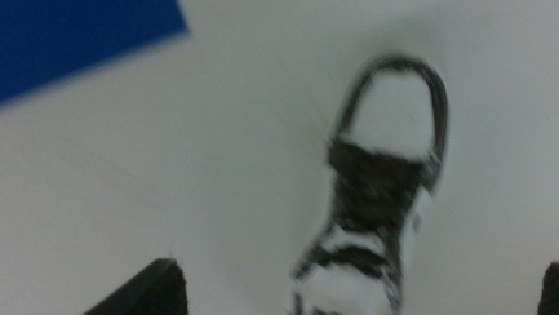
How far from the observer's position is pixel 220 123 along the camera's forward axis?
0.310 m

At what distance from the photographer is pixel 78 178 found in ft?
1.087

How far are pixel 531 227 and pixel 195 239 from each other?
176 millimetres

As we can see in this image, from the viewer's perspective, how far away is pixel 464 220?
291 millimetres

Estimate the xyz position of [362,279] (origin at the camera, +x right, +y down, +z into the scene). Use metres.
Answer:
(0.034, 0.051, 0.241)

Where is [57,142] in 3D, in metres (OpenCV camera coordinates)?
(-0.120, -0.008, 0.331)

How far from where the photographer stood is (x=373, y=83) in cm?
25.8

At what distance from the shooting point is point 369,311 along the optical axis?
0.241m

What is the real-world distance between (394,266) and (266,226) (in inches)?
3.47

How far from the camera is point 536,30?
0.882 ft

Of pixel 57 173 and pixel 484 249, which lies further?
pixel 57 173

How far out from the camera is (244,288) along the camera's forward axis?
32.3 centimetres

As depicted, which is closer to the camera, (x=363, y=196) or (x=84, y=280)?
(x=363, y=196)

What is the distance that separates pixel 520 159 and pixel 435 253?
64 millimetres

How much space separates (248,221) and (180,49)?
97mm

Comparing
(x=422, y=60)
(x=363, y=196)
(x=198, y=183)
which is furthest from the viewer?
(x=198, y=183)

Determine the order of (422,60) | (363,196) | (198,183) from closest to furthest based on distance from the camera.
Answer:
(363,196), (422,60), (198,183)

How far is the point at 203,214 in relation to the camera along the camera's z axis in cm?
32.1

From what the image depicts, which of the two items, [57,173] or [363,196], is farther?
[57,173]

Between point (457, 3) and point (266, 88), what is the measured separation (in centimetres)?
10.4

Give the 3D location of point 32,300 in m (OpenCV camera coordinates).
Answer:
(-0.141, 0.082, 0.353)

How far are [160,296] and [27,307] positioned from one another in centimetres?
28.6

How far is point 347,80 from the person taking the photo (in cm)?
29.2
